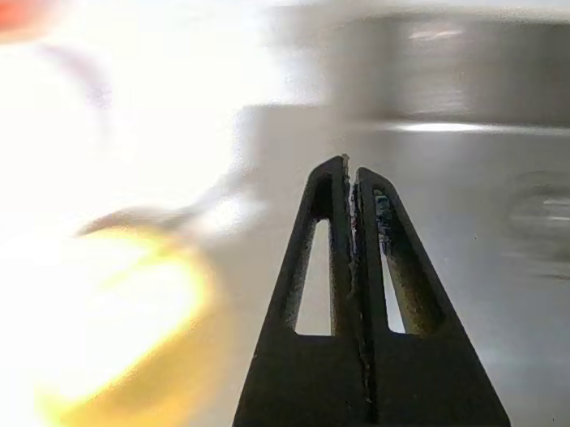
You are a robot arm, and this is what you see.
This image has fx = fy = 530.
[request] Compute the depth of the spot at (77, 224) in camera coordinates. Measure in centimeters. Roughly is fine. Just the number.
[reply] 35
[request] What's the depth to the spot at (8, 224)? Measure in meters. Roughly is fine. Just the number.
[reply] 0.35
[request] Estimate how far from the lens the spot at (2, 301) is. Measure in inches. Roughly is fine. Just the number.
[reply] 13
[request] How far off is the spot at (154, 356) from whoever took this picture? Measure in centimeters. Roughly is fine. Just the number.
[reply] 34
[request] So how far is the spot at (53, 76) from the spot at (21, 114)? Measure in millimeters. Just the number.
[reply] 34
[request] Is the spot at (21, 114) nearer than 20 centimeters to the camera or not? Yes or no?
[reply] no
